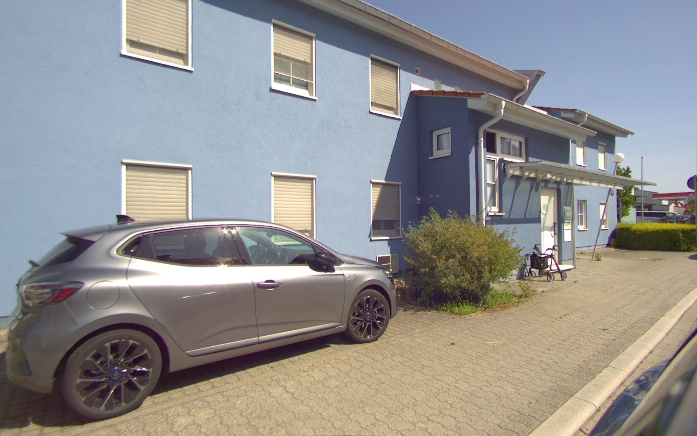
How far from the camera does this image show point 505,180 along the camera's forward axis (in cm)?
853

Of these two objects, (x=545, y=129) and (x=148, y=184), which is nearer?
(x=148, y=184)

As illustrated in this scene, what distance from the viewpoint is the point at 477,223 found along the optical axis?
6.73 meters

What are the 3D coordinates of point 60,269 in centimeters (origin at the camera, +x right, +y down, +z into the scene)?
(-214, 41, 272)

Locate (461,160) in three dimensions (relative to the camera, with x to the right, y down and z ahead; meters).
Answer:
(2.58, -1.14, 7.93)

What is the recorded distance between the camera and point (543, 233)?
9.45 m

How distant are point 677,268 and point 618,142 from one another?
10.6 m

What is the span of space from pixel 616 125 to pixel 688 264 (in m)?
8.20

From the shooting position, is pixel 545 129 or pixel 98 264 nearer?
pixel 98 264

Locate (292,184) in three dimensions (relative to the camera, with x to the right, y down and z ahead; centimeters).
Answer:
(-99, -53, 692)

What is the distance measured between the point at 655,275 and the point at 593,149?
939 cm

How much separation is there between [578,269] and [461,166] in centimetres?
528

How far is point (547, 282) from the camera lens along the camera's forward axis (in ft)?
26.7

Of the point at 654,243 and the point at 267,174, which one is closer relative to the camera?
the point at 267,174

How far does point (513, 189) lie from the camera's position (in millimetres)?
8742

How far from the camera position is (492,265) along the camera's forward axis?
19.5ft

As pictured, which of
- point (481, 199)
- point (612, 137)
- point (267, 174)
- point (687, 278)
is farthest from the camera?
point (612, 137)

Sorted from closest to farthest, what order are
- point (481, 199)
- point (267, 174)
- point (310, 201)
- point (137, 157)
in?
point (137, 157)
point (267, 174)
point (310, 201)
point (481, 199)

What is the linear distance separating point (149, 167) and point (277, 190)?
2.15 meters

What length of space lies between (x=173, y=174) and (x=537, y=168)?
8.61 metres

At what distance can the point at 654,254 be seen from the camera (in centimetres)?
1401

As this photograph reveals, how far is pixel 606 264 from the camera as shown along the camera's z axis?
1134 cm

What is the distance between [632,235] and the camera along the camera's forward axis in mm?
17172
